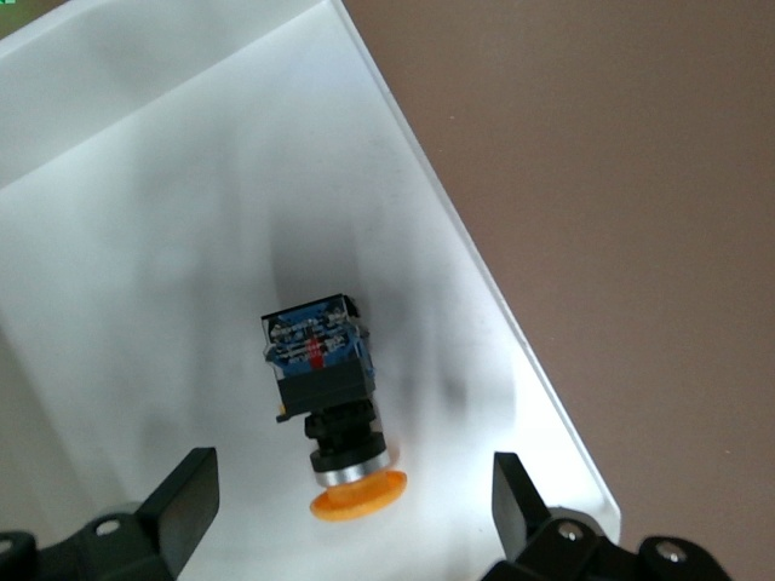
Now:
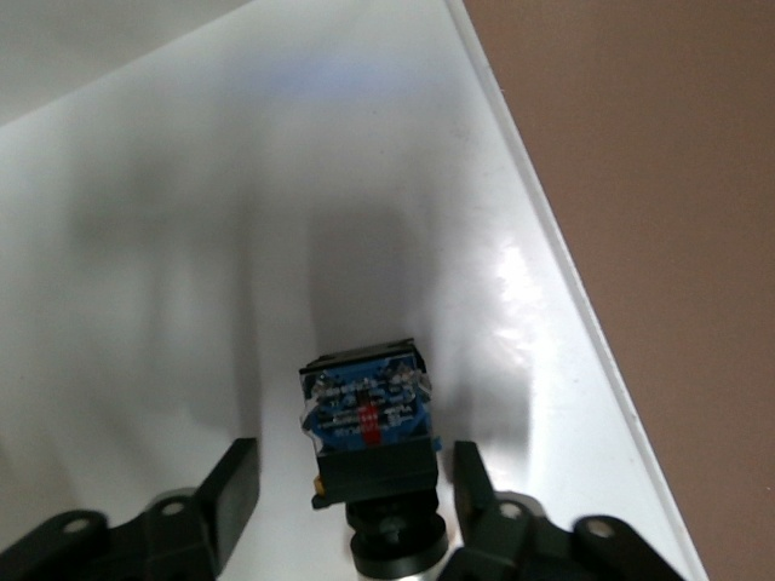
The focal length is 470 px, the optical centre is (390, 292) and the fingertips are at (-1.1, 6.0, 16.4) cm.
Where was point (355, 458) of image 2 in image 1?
[305, 379]
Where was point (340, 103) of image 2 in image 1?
[287, 126]
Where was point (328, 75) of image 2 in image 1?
[278, 107]
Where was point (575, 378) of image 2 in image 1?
[482, 319]
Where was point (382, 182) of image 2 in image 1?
[320, 181]
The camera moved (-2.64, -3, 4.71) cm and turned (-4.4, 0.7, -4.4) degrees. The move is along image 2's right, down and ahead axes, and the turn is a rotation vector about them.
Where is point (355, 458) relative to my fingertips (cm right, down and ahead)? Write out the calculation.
Match in image 1: (305, 379)
Lens distortion: small
Corrected for the turn = (305, 379) rotated by (4.4, -0.7, 4.4) degrees = (295, 335)
Parallax in y = 335 - 458 = -123 px
Pixels from centre = 335 - 292 = 43 px
Depth = (focal length · move down - pixels from centre · move ahead) / parallax = (470 · (-3) - 43 · 4.71) / (-123) = (-1410 - 202.53) / (-123) = -1612.53 / (-123) = 13.1 cm
Right of the camera = (x - centre x) · depth / focal length = (355 - 390) · 13.1 / 470 = -1.0 cm
Down from the camera = (y - centre y) · depth / focal length = (458 - 292) · 13.1 / 470 = 4.6 cm
From the fingertips = (right, down, depth) - fingertips = (-1.0, 4.6, 13.1) - (-1.1, 6.0, 16.4) = (0.1, -1.4, -3.3) cm
Would closing now pinch that exact spot? maybe
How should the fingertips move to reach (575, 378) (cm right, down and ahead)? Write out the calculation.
Match in image 1: (482, 319)
Lens distortion: small
Corrected for the turn = (482, 319) rotated by (4.4, -0.7, 4.4) degrees = (475, 290)
Parallax in x = 475 - 575 = -100 px
Pixels from centre = 475 - 390 = 85 px
Depth = (focal length · move right - pixels from centre · move ahead) / parallax = (470 · (-2.64) - 85 · 4.71) / (-100) = (-1240.8 - 400.35) / (-100) = -1641.15 / (-100) = 16.4 cm
Right of the camera = (x - centre x) · depth / focal length = (575 - 390) · 16.4 / 470 = 6.5 cm
Down from the camera = (y - centre y) · depth / focal length = (378 - 292) · 16.4 / 470 = 3.0 cm
From the fingertips = (right, down, depth) - fingertips = (6.5, 3.0, 16.4) - (-1.1, 6.0, 16.4) = (7.6, -3.0, 0.0) cm
Would closing now pinch that exact spot? no
